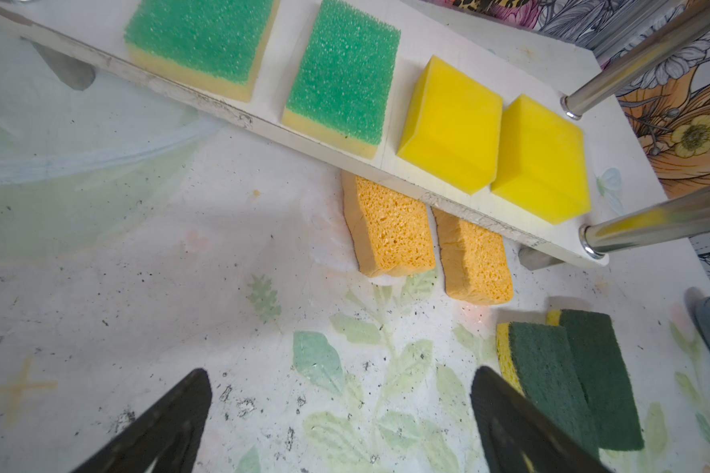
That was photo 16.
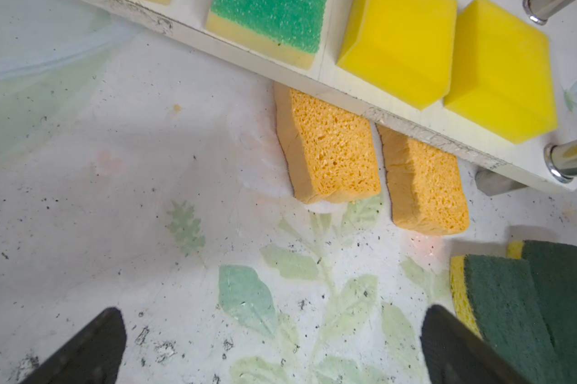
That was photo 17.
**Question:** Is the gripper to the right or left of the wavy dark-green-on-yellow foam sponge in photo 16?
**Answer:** left

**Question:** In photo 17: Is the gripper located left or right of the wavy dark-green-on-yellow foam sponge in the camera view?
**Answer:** left

